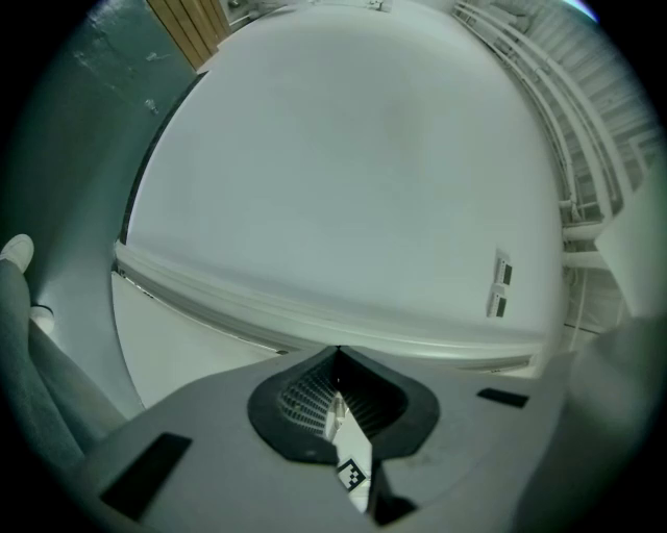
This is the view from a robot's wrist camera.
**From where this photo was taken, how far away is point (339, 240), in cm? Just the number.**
35.5

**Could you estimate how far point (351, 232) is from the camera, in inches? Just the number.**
13.9

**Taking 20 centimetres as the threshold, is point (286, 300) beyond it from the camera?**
Yep.

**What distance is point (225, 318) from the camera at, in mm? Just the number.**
329

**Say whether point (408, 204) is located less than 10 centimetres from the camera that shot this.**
Nope.

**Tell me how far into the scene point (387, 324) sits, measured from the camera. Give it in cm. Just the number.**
36.2

